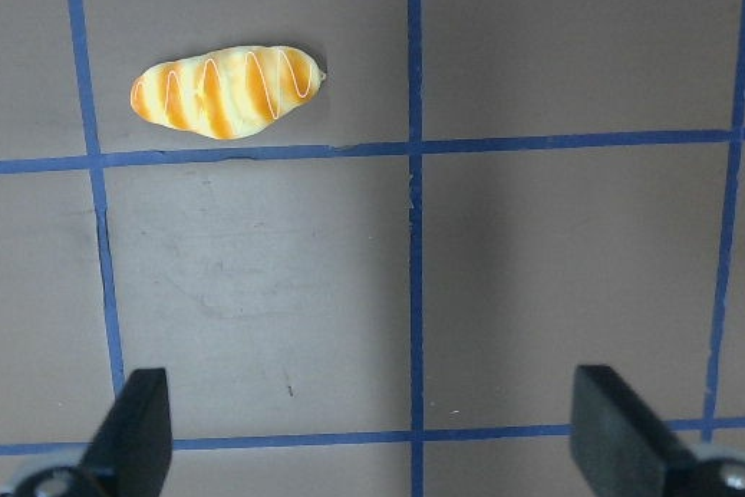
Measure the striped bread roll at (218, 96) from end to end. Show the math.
Actual span ≈ 13.8 cm
Edges: (136, 113), (325, 75)
Span in pixels = √((325 − 136)² + (113 − 75)²) = 193 px
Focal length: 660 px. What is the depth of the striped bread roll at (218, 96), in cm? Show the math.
Distance = focal length × actual span / span in pixels = 660 × 13.8 / 193 = 47.2 cm
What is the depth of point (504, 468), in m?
0.554
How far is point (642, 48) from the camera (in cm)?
47.9
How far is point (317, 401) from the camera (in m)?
0.536
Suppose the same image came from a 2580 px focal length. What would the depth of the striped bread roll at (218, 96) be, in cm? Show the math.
Distance = focal length × actual span / span in pixels = 2580 × 13.8 / 193 = 184.5 cm
